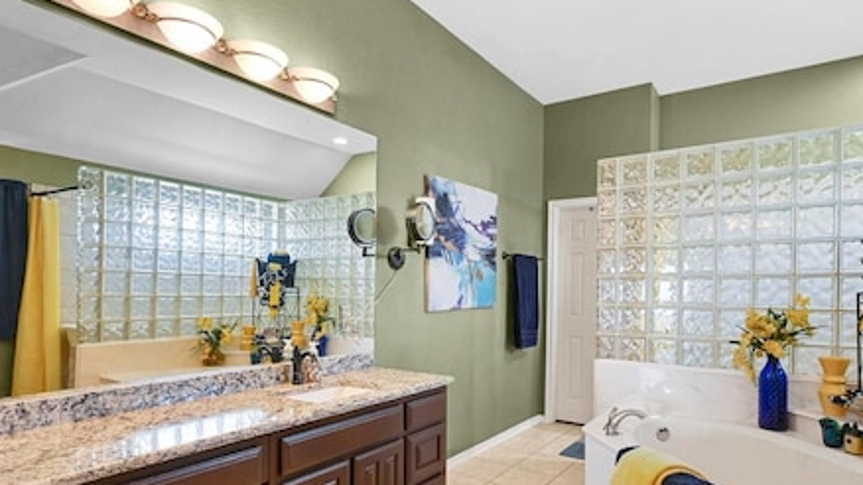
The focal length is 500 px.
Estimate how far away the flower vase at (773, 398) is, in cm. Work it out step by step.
Opposite edges: (773, 356), (773, 431)
Actual span ~ 38.6 cm
Span in pixels = 431 - 356 = 75 px
Depth = focal length * actual span / span in pixels = 500 * 38.6 / 75 = 257.3 cm
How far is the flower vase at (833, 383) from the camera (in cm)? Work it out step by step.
Opposite edges: (834, 356), (833, 417)
Actual span ~ 30.8 cm
Span in pixels = sqrt((834 - 833)**2 + (417 - 356)**2) = 61 px
Depth = focal length * actual span / span in pixels = 500 * 30.8 / 61 = 252.5 cm
